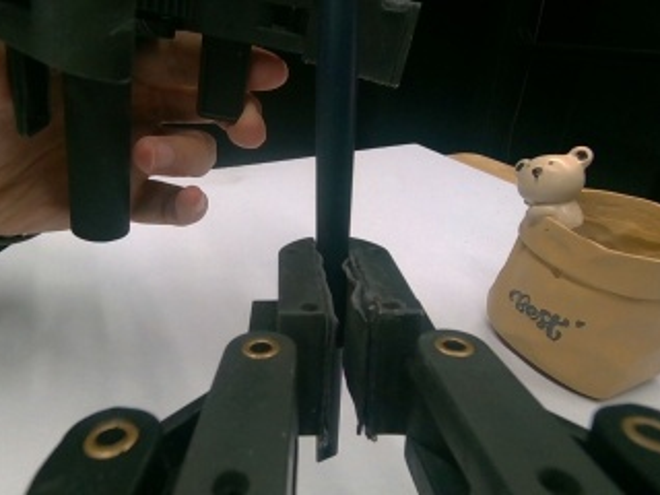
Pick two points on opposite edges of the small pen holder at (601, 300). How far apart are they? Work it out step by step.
True span ≈ 10.0 cm
Opposite edges: (532, 364), (636, 198)
Span in the image = sqrt((636 - 532)^2 + (364 - 198)^2) = 196 px
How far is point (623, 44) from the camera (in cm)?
120.7
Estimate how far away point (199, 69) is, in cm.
18.0
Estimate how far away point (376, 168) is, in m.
0.517
